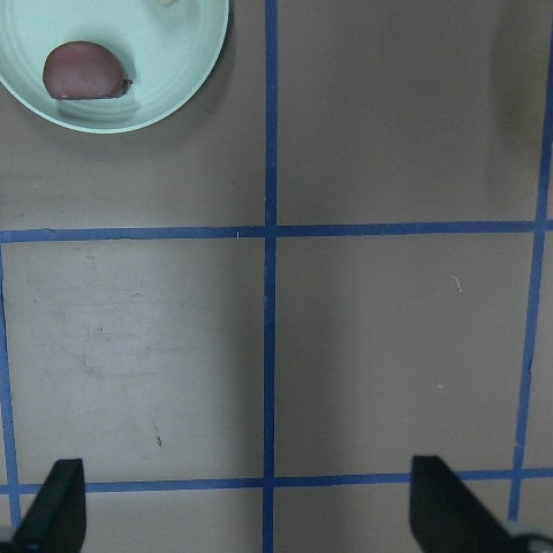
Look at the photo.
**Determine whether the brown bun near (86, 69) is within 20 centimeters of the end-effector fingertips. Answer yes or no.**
No

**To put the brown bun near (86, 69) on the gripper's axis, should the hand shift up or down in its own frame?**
Up

